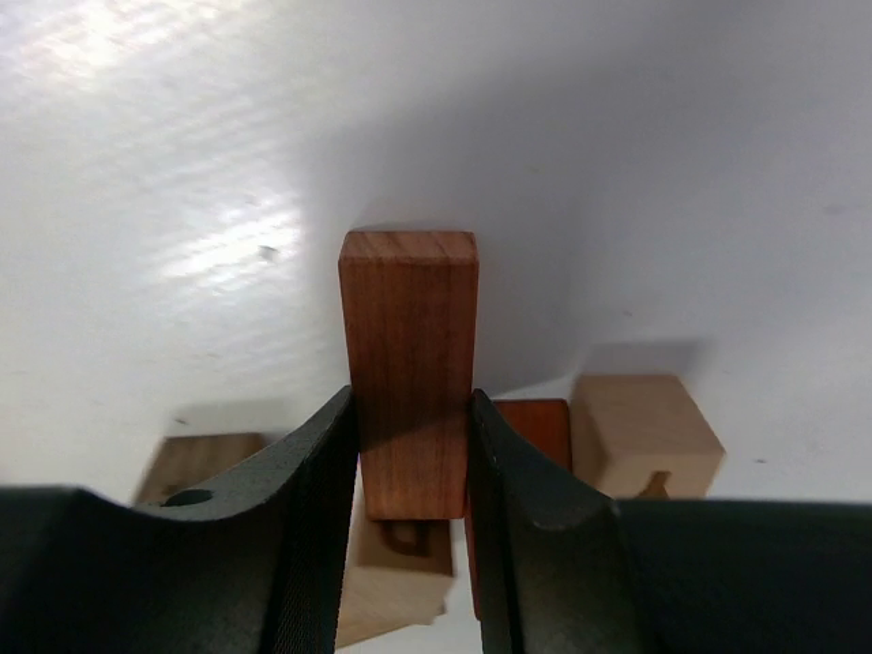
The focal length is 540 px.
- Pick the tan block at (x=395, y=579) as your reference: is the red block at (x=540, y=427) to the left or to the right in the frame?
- Right.
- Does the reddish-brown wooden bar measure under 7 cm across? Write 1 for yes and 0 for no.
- 1
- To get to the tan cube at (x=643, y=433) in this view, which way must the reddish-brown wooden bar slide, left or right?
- Right.
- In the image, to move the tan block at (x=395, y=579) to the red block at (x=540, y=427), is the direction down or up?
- Up.
